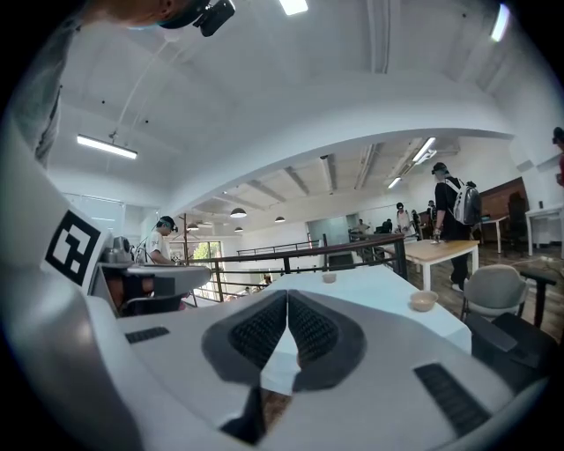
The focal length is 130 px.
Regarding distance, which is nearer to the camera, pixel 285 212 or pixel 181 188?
pixel 181 188

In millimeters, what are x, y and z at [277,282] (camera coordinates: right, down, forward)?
(-85, 504, 1139)

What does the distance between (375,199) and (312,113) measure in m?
5.349

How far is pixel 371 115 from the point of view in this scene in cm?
115.6

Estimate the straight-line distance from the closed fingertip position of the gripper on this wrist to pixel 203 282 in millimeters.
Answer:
99

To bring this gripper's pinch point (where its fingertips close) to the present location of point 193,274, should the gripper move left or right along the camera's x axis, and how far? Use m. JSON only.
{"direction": "left", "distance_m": 0.098}

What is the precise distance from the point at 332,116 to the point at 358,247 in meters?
1.601

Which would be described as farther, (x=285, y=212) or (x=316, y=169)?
(x=285, y=212)

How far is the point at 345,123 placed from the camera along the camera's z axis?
127.6cm

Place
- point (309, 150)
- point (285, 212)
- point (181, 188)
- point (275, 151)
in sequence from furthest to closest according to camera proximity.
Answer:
point (285, 212) → point (181, 188) → point (275, 151) → point (309, 150)

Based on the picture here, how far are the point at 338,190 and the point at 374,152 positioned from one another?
2664mm

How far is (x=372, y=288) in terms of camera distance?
65.5 cm

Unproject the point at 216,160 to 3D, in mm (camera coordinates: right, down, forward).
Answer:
(-1273, -1190, 2105)

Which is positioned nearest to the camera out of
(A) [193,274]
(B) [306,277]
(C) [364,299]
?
(A) [193,274]

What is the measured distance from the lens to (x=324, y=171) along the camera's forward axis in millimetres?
4716

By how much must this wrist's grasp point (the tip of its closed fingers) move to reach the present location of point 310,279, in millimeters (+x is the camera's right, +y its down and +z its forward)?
(210, 398, 962)

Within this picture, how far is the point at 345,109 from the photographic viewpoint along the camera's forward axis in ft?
4.222

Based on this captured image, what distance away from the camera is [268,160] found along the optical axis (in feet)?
5.375

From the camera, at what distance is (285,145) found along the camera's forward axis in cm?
156.3

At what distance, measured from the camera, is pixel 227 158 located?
6.480 ft

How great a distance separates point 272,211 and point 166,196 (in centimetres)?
492.1

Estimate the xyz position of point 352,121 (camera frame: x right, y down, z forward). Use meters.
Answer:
(0.789, -1.243, 1.245)

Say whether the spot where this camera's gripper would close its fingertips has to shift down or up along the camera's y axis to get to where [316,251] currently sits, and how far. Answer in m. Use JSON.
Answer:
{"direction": "down", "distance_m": 0.218}

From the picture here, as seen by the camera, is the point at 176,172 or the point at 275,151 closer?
the point at 275,151

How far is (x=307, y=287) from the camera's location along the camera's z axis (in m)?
0.896

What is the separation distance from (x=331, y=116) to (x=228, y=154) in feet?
5.504

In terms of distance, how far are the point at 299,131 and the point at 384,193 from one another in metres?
5.639
